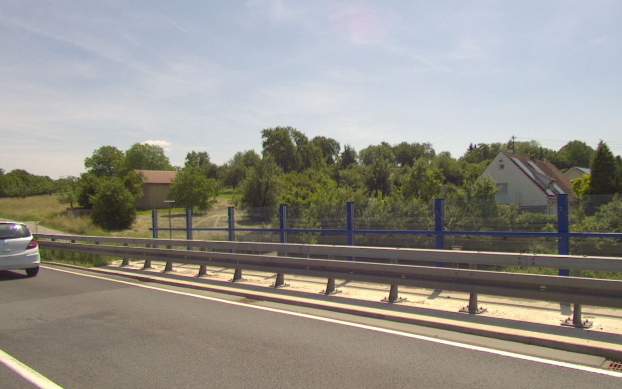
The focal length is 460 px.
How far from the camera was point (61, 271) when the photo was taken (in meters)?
11.0

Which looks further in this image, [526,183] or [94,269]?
[526,183]

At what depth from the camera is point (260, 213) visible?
56.5 metres

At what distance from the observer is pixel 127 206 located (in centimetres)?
4875

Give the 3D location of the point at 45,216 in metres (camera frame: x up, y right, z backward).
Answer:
(-3.30, -39.47, -69.90)

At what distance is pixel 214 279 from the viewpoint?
37.7 ft

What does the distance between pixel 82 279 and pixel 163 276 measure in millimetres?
2609

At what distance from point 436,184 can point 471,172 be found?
44.7 metres

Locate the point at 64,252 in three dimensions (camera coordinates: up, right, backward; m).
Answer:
(-1.34, -5.87, -11.14)

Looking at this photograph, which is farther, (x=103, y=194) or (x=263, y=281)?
(x=103, y=194)

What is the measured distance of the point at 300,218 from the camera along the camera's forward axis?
32.7 meters

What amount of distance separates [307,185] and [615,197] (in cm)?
3950

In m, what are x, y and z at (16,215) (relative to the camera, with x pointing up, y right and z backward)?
(-3.40, -48.18, -76.83)

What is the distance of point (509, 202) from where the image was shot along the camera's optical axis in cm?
4534

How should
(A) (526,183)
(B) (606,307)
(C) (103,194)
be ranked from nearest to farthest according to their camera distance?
1. (B) (606,307)
2. (A) (526,183)
3. (C) (103,194)

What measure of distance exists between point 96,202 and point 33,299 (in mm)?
50284

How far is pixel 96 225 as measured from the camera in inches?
1885

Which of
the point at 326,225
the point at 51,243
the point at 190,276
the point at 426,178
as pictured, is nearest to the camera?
the point at 51,243

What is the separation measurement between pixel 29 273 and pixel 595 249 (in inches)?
1522

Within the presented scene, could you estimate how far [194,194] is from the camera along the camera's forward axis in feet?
219

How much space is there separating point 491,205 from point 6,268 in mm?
33570

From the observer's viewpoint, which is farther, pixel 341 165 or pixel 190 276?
pixel 341 165

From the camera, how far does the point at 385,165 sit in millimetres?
62891
